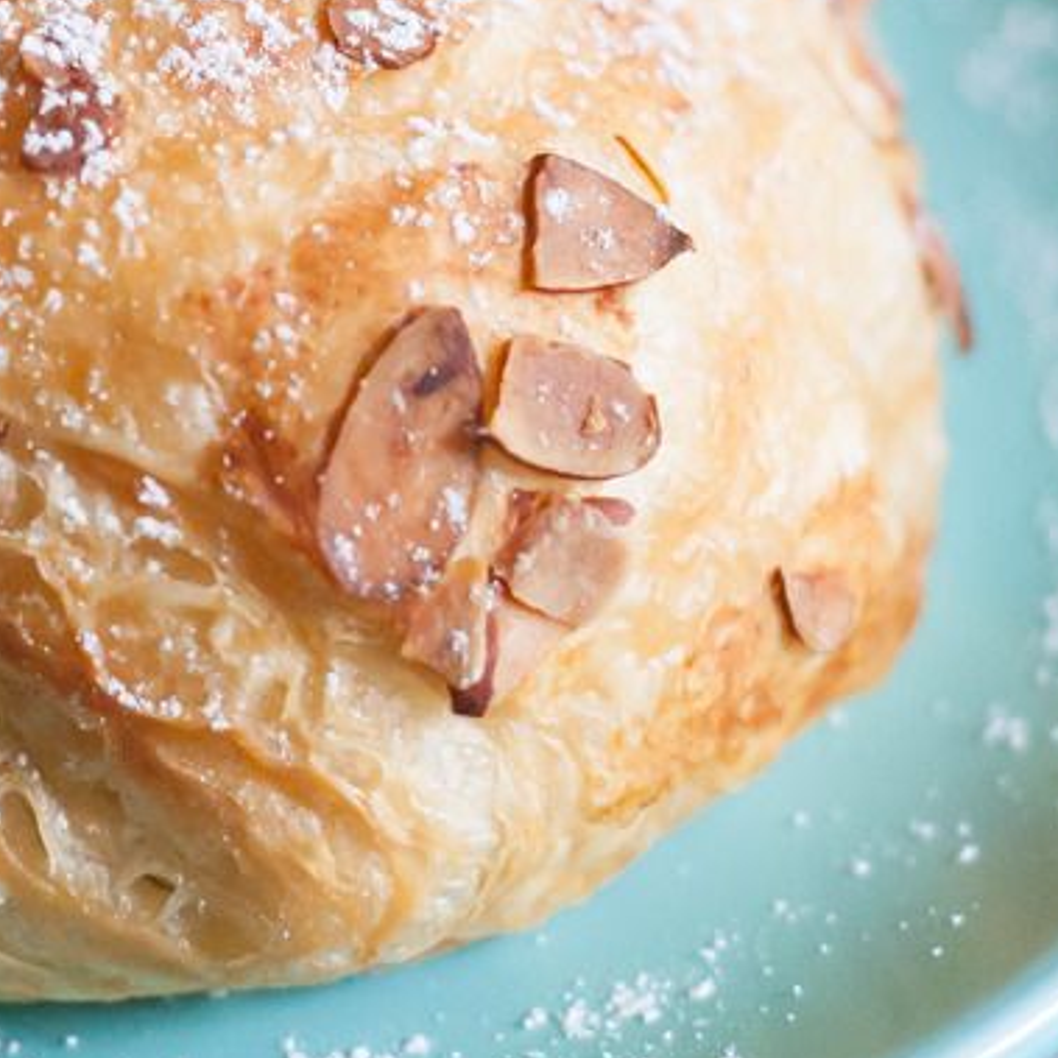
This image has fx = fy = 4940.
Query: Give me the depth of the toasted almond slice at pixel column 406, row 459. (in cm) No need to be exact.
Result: 28 cm.
